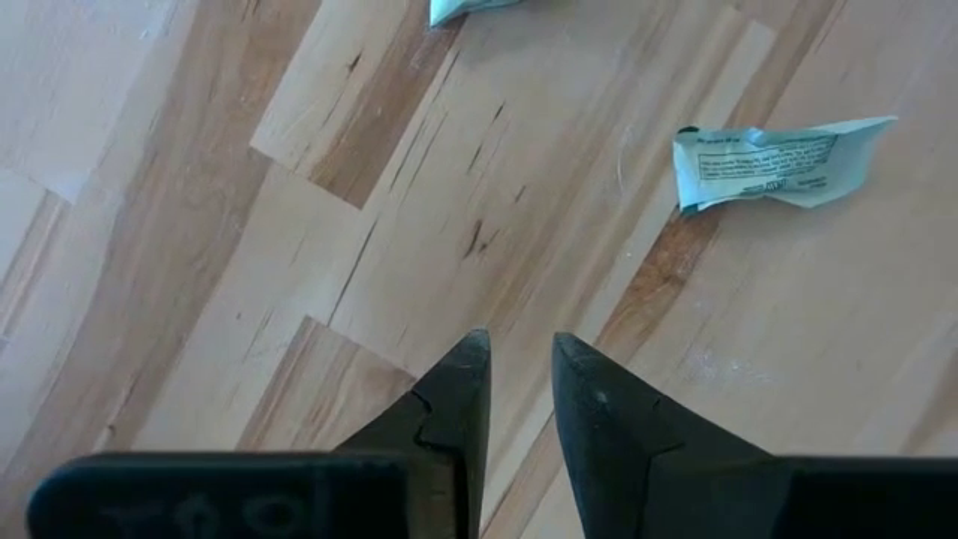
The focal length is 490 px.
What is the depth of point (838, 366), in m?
0.158
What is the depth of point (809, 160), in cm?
14.4
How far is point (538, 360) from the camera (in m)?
0.162
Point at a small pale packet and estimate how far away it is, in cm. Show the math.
Pixel: (803, 166)
Opposite edges: (676, 171), (870, 161)
Span in the image = √((870 - 676)² + (171 - 161)²) = 194 px
Real span ≈ 6.2 cm
Distance = focal length × real span / span in the image = 490 × 6.2 / 194 = 15.7 cm
